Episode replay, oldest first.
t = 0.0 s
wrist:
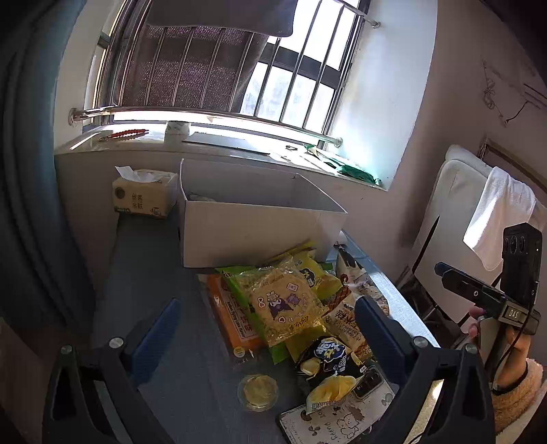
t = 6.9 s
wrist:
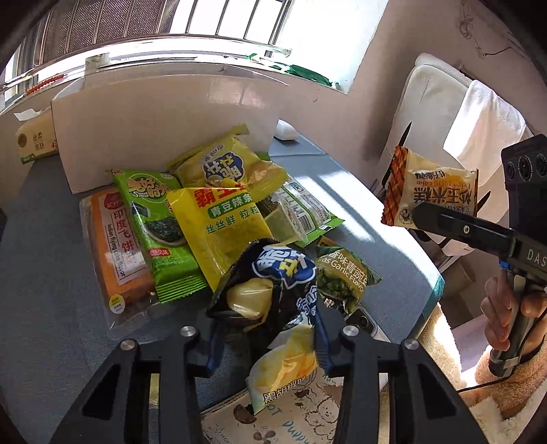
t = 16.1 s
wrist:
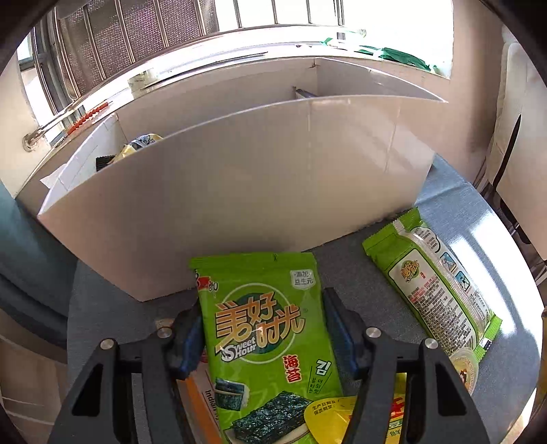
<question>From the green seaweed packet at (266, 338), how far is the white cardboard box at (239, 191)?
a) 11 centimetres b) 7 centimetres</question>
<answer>b</answer>
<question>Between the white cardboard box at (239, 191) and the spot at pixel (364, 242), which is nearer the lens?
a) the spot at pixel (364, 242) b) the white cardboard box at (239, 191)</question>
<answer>b</answer>
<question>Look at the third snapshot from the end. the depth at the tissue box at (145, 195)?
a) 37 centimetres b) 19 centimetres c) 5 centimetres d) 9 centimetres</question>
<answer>a</answer>
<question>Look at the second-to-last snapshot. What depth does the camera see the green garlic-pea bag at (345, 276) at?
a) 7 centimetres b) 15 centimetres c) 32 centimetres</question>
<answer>b</answer>
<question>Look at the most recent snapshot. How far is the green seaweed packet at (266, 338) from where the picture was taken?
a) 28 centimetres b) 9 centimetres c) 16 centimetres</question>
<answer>b</answer>
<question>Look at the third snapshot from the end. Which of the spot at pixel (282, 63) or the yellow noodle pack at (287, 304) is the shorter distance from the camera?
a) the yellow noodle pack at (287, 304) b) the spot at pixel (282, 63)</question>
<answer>a</answer>
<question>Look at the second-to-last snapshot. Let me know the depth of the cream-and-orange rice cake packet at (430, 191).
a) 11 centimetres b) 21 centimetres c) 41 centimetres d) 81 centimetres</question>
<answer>a</answer>
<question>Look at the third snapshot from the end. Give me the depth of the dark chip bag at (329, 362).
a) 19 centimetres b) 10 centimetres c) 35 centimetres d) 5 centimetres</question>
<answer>a</answer>
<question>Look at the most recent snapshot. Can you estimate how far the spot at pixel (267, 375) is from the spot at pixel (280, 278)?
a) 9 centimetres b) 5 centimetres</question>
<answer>b</answer>
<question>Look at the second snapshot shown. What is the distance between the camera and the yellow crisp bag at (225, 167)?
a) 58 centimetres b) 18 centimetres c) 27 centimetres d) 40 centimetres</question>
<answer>b</answer>
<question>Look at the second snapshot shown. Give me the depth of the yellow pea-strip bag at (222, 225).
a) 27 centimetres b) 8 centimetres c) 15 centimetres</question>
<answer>c</answer>
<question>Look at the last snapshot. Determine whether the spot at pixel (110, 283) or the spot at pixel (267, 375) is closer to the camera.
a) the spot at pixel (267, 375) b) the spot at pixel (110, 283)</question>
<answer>a</answer>
